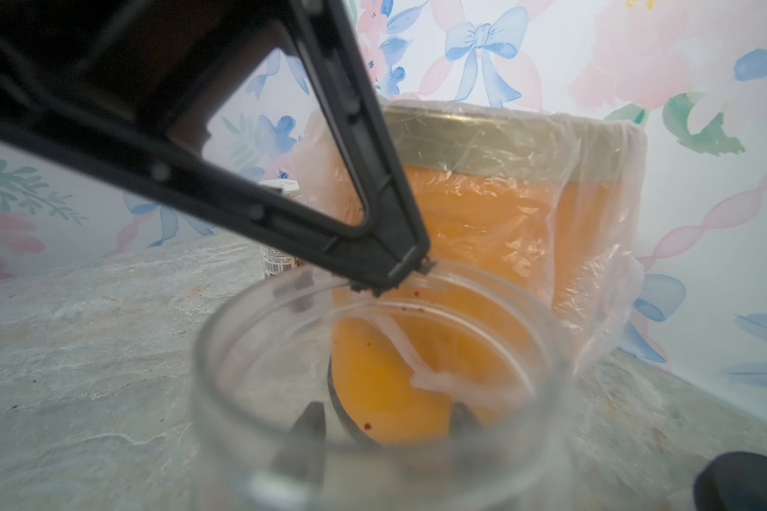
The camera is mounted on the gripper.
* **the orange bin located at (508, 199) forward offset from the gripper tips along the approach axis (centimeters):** 9
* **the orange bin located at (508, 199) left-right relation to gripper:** right
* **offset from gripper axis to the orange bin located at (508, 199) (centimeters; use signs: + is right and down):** [6, -5]
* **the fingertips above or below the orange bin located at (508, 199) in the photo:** below
